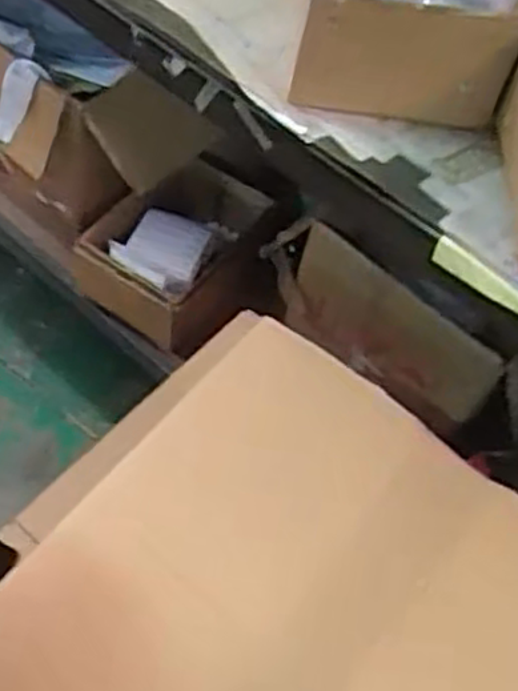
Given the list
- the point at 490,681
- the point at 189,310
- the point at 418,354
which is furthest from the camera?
the point at 189,310

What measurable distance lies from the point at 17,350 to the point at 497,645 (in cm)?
108.8

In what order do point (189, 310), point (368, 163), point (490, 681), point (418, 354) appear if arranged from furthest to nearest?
point (189, 310) > point (418, 354) > point (368, 163) > point (490, 681)

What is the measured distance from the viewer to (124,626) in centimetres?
41.4

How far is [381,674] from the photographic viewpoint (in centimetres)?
41.2

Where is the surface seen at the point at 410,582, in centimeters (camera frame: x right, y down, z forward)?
(7.4, 11.8, 42.9)

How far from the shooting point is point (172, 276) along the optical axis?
38.01 inches

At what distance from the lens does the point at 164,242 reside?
1000mm

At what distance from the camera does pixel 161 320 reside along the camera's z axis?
0.960m

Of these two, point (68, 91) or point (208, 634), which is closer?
point (208, 634)

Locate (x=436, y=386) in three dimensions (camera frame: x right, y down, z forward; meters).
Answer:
(0.171, 0.042, 0.869)

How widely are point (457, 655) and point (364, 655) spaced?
0.141 ft

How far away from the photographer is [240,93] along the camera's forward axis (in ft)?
2.094

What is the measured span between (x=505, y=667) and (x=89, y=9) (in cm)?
56.4

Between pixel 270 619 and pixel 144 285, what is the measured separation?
0.575 m

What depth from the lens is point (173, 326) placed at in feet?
3.158

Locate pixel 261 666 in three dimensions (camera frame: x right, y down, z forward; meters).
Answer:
(0.001, 0.157, 0.414)

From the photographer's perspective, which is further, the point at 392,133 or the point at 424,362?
the point at 424,362

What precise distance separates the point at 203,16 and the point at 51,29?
1.283ft

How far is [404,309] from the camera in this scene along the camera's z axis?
0.820 m

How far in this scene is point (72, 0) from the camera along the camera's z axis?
711 millimetres

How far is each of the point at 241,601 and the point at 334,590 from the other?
47 millimetres

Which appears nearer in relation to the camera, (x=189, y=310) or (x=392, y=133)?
(x=392, y=133)
